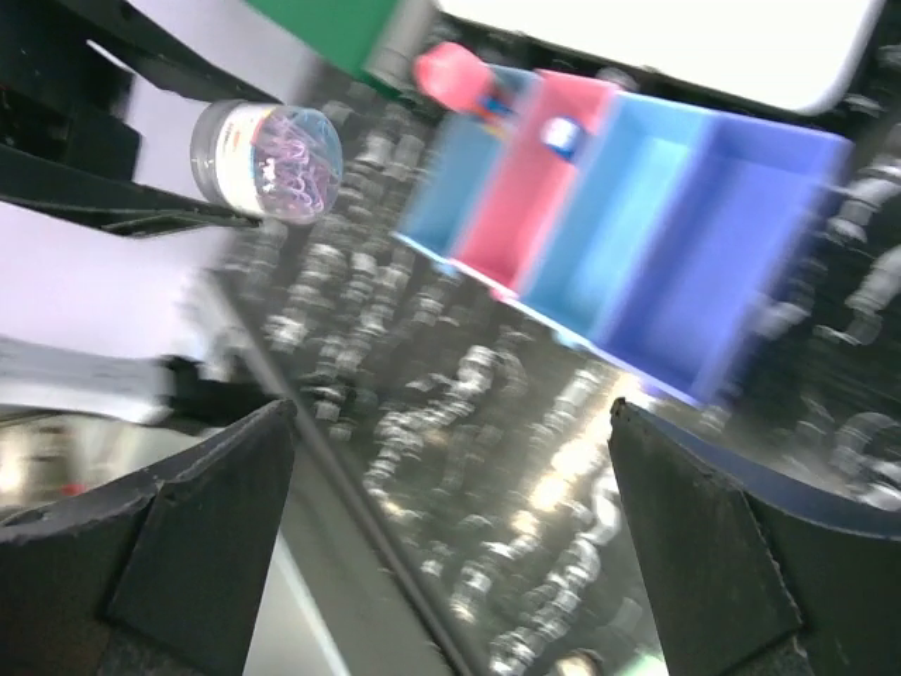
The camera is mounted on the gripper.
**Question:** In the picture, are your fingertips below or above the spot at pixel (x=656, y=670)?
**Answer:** The fingertips appear above the spot at pixel (x=656, y=670) in the picture.

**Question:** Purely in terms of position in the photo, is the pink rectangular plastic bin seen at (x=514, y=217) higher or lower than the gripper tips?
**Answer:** In the photo, the pink rectangular plastic bin seen at (x=514, y=217) appears higher than the gripper tips.

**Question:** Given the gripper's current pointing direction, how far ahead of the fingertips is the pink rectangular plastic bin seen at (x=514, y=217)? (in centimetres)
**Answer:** Still 31.5cm.

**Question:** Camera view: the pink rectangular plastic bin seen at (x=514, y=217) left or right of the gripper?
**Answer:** Right, as far as I can tell.

